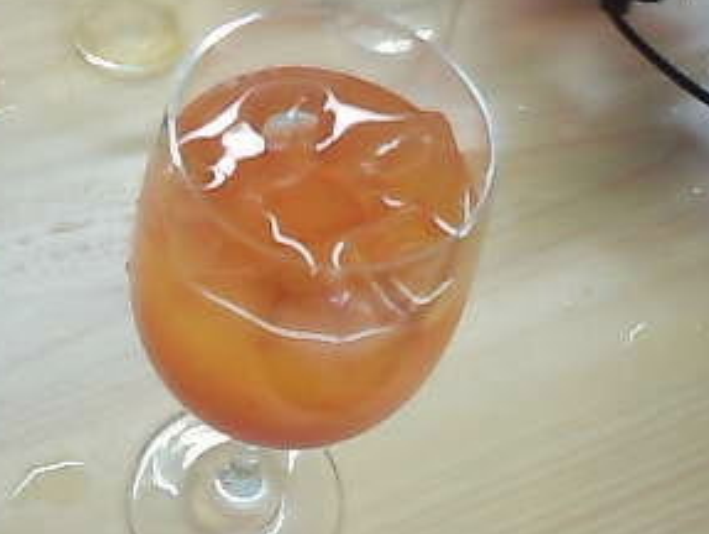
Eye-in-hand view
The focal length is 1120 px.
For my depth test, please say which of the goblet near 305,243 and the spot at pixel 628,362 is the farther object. the spot at pixel 628,362
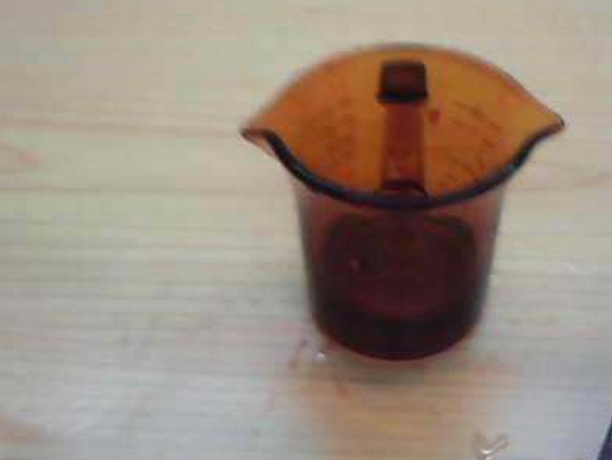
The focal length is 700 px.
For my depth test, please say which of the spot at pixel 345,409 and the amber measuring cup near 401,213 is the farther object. the spot at pixel 345,409
